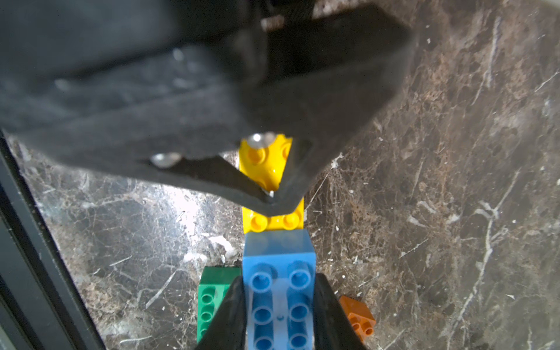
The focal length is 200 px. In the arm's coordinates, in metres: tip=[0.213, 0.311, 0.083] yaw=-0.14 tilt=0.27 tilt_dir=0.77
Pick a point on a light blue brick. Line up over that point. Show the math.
Light blue brick: at (278, 263)
Where the gripper would land: (280, 286)
Offset right in the image ≈ -0.001 m
Offset up in the image ≈ 0.015 m
Image right, in the arm's axes = (cos(yaw), sin(yaw)) = (cos(-0.14), sin(-0.14)) = (0.990, -0.140)
Image up, in the arm's axes = (-sin(yaw), cos(yaw)) = (0.140, 0.990)
Move = offset right * image right + offset up * image up = -0.001 * (0.990, -0.140) + 0.015 * (0.140, 0.990) = (0.001, 0.015) m
Target = tip + move = (0.213, 0.311) + (0.001, 0.015) = (0.214, 0.326) m
Length of the move = sqrt(0.001^2 + 0.015^2) = 0.015 m
Lined up to begin with (within 0.02 m)? 0.015 < 0.02, so yes
